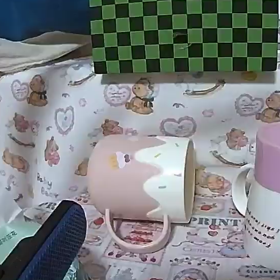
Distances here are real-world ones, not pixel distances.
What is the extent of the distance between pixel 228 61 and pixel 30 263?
23.7cm

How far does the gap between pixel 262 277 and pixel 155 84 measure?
20.2 cm

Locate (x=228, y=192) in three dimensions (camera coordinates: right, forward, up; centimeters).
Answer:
(9.6, 33.1, -5.9)

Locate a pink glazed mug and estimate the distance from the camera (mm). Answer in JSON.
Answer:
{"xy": [141, 183], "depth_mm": 268}

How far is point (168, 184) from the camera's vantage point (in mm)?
261

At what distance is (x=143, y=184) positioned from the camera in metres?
0.267

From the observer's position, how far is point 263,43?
248 millimetres

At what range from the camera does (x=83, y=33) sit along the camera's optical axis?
1.206 feet

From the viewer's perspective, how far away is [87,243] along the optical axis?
11.18 inches

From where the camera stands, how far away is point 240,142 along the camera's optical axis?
0.313m

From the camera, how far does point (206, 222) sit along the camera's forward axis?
297 mm

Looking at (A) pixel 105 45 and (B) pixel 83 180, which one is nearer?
(A) pixel 105 45

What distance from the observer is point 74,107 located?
338 mm

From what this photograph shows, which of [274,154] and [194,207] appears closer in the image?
[274,154]

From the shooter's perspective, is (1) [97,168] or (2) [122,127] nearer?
(1) [97,168]

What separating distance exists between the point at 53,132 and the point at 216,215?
0.204m

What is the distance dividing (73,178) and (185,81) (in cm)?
17.0

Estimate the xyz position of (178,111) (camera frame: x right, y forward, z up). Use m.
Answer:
(0.039, 0.306, 0.028)
